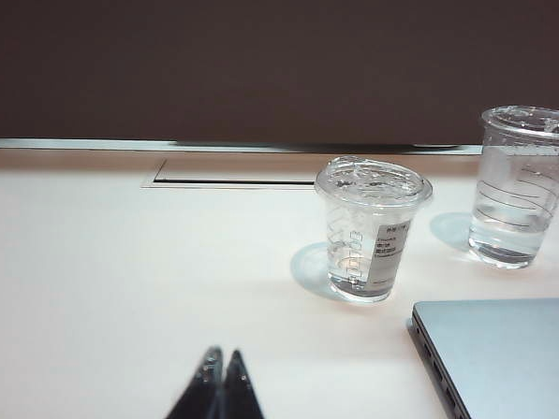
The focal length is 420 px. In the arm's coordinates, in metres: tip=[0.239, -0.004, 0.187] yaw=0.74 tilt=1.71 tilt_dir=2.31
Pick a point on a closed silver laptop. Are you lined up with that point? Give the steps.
Closed silver laptop: at (498, 349)
Going straight down, the gripper lands: below the picture
Gap right in the picture: about 0.172 m
Gap up in the picture: about 0.169 m
Picture right, in the arm's axes = (cos(yaw), sin(yaw)) = (cos(0.74), sin(0.74)) = (0.738, 0.674)
Picture up, in the arm's axes = (-sin(yaw), cos(yaw)) = (-0.674, 0.738)
Move = gap right * picture right + gap up * picture up = 0.172 * (0.738, 0.674) + 0.169 * (-0.674, 0.738) = (0.013, 0.241) m
New position = tip + move = (0.239, -0.004) + (0.013, 0.241) = (0.252, 0.237) m
Distance to move = sqrt(0.013^2 + 0.241^2) = 0.241 m
Lined up (within 0.02 m)? 0.241 >= 0.02, so no
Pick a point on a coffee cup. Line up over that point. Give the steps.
Coffee cup: at (373, 227)
Going straight down, the gripper lands: below the picture
Gap right in the picture: about 0.092 m
Gap up in the picture: about 0.233 m
Picture right, in the arm's axes = (cos(yaw), sin(yaw)) = (cos(0.74), sin(0.74)) = (0.738, 0.674)
Picture up, in the arm's axes = (-sin(yaw), cos(yaw)) = (-0.674, 0.738)
Move = gap right * picture right + gap up * picture up = 0.092 * (0.738, 0.674) + 0.233 * (-0.674, 0.738) = (-0.089, 0.234) m
New position = tip + move = (0.239, -0.004) + (-0.089, 0.234) = (0.150, 0.230) m
Distance to move = sqrt((-0.089)^2 + 0.234^2) = 0.250 m
Already lined up (within 0.02 m)? 0.250 >= 0.02, so no
